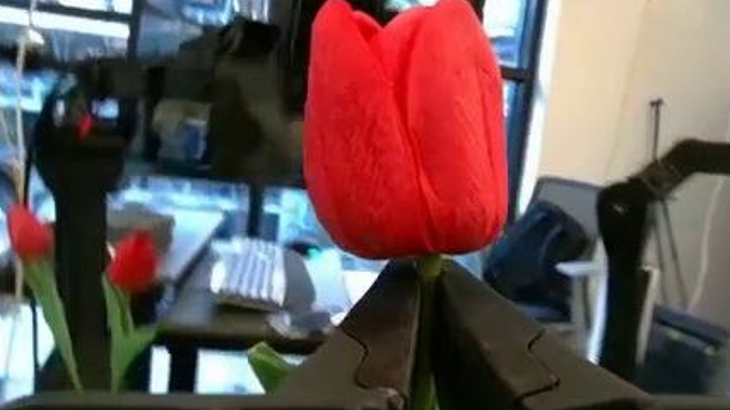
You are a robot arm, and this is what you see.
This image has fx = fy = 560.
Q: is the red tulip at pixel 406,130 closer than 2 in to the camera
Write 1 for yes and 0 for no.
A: 0
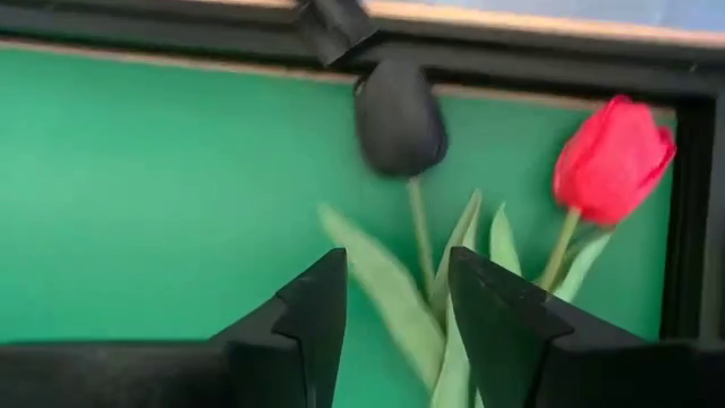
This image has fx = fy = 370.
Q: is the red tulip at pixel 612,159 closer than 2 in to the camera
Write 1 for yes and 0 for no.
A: 0
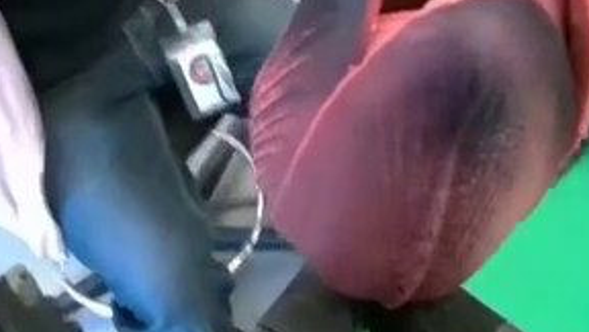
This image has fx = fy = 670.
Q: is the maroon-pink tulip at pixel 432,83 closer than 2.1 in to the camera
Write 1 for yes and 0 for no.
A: 0
